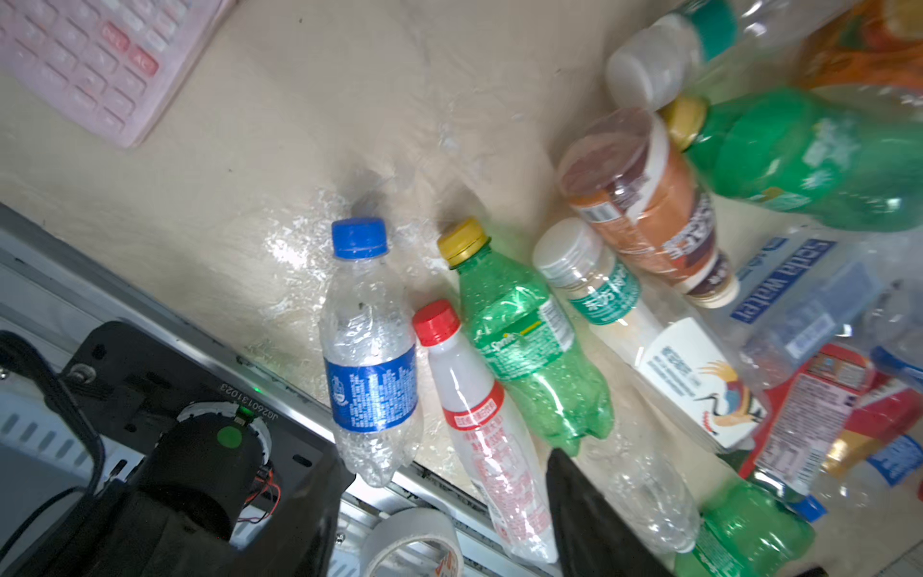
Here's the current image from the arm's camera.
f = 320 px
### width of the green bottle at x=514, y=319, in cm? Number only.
5.4

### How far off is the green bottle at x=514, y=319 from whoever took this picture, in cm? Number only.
19.3

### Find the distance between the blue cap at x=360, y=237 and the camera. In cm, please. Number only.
17.4

